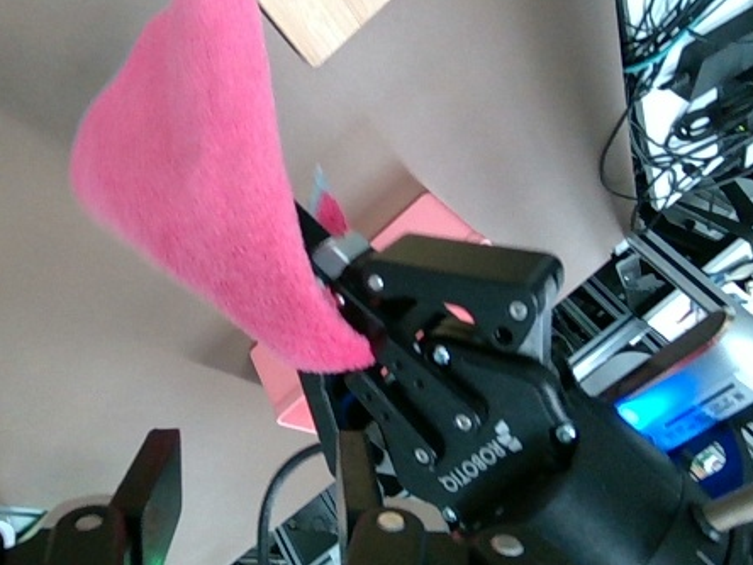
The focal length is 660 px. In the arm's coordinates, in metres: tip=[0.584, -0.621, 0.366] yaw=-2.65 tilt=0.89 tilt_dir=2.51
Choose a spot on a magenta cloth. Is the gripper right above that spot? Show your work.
Magenta cloth: at (177, 168)
Spot straight below the gripper: (139, 230)
Gap right in the picture ~ 0.015 m
Gap up in the picture ~ 0.026 m
Picture right, in the arm's axes = (cos(yaw), sin(yaw)) = (cos(-2.65), sin(-2.65)) = (-0.882, -0.472)
Picture up, in the arm's axes = (-sin(yaw), cos(yaw)) = (0.472, -0.882)
Move = gap right * picture right + gap up * picture up = 0.015 * (-0.882, -0.472) + 0.026 * (0.472, -0.882) = (-0.001, -0.030) m
Target = tip + move = (0.584, -0.621) + (-0.001, -0.030) = (0.583, -0.651) m
Distance to move = sqrt((-0.001)**2 + (-0.030)**2) = 0.030 m
Lined up (within 0.02 m)? 0.030 >= 0.02, so no
